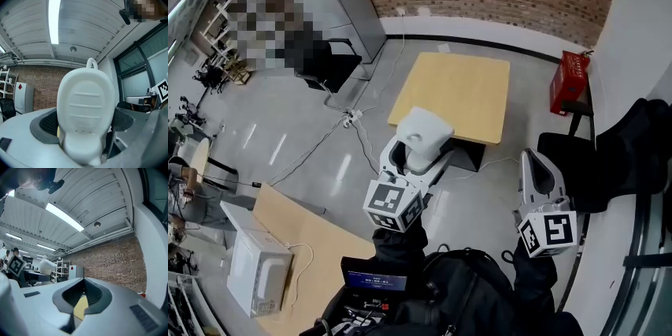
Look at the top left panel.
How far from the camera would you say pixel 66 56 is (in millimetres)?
1858

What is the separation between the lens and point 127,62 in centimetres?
122.4

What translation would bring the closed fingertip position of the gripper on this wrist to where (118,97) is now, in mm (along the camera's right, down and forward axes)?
(1001, 345, 1127)

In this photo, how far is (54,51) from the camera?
1419mm

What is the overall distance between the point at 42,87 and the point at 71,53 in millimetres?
1732

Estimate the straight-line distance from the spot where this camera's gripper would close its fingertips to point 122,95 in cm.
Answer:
156.7

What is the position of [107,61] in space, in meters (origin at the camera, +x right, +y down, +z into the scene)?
(0.800, -0.756, 1.489)

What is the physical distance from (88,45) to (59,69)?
1470 millimetres

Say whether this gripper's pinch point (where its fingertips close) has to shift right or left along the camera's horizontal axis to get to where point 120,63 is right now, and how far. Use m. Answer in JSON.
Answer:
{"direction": "right", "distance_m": 1.308}

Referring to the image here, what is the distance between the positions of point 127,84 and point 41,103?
2.934 m

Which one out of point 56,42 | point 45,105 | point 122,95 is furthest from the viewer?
point 45,105

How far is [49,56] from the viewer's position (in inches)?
66.78

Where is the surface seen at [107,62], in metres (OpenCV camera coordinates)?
(0.789, -0.744, 1.520)

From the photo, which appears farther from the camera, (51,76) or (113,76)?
(51,76)

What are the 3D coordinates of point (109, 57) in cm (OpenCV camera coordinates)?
(89.7, -94.3, 148.6)

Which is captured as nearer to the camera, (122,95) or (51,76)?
(122,95)

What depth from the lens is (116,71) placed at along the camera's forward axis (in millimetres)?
1402

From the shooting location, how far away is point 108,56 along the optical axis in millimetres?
1470

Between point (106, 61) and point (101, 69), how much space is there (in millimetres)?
388

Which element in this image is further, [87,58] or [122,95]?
[87,58]

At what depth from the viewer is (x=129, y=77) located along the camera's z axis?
1076 millimetres

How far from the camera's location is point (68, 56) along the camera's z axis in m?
1.886

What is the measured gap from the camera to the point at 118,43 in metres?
0.985

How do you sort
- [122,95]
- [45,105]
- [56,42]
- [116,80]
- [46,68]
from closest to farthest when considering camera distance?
[56,42] < [122,95] < [116,80] < [45,105] < [46,68]

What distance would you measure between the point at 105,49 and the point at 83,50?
781 millimetres

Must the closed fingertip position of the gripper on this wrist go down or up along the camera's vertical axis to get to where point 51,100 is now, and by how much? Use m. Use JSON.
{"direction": "down", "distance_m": 0.552}

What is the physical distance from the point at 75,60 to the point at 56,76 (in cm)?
112.4
